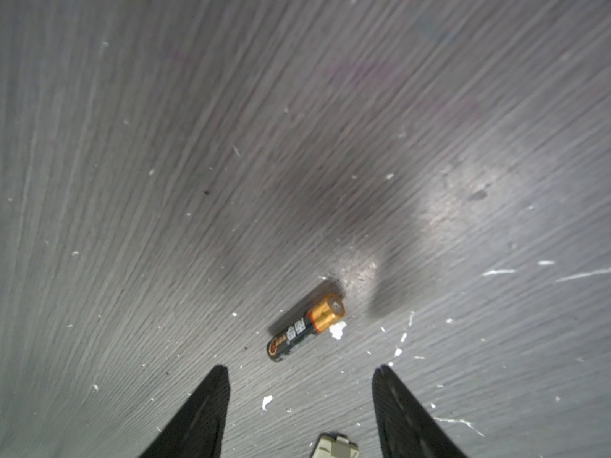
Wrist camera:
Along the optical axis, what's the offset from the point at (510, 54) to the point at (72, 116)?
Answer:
The camera's distance to the point at (72, 116) is greater than its distance to the point at (510, 54) by 2.9cm.
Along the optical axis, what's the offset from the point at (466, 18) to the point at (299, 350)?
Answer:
The camera's distance to the point at (299, 350) is greater than its distance to the point at (466, 18) by 6.3cm.
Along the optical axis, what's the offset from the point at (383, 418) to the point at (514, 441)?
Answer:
The camera's distance to the point at (514, 441) is greater than its distance to the point at (383, 418) by 4.3cm.
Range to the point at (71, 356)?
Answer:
The camera's distance to the point at (71, 356) comes out to 17.0cm.
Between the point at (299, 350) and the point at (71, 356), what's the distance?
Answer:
Measured point to point, the point at (299, 350) and the point at (71, 356) are 16.4cm apart.
